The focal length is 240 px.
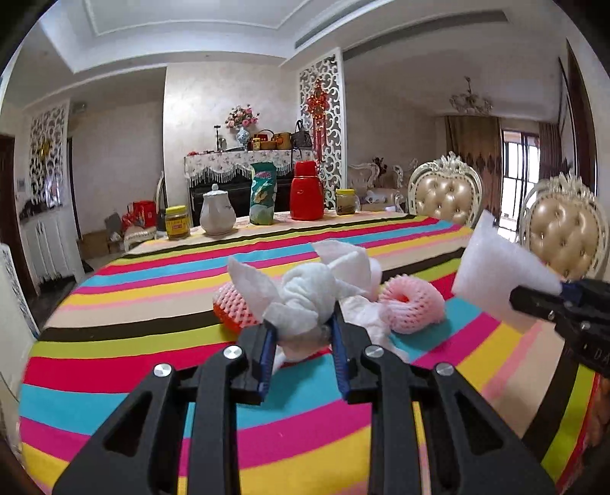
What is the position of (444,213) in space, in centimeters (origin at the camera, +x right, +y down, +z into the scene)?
(83.9, -21.9, 122.2)

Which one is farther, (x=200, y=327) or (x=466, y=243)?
(x=466, y=243)

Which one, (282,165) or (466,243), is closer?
(466,243)

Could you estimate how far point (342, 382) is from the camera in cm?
7.3

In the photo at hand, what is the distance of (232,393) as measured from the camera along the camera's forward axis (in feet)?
0.214

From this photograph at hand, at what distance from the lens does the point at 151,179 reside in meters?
2.833

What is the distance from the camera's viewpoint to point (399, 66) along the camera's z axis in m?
2.354

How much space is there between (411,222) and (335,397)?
831 mm

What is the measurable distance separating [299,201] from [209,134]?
7.121 ft

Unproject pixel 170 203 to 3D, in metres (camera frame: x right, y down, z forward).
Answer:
(-1.527, -0.531, 2.345)

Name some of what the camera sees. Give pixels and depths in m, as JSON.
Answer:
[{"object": "red thermos", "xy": [306, 196], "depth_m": 0.899}, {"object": "white teapot", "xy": [217, 216], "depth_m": 0.722}, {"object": "green bag", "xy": [262, 197], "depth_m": 0.846}, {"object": "yellow jar", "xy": [176, 227], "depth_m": 0.723}, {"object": "striped tablecloth", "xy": [133, 304], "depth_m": 0.342}, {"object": "crumpled white tissue", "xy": [309, 293], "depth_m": 0.103}]

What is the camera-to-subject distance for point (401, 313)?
0.858ft

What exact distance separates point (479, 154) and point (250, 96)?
16.026 ft

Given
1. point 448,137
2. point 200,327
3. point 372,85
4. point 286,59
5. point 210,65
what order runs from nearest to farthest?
point 200,327, point 210,65, point 286,59, point 372,85, point 448,137

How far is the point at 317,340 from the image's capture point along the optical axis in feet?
0.330

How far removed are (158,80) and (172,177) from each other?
5.841 ft

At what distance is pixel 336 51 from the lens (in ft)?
6.511

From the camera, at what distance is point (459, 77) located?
2269mm
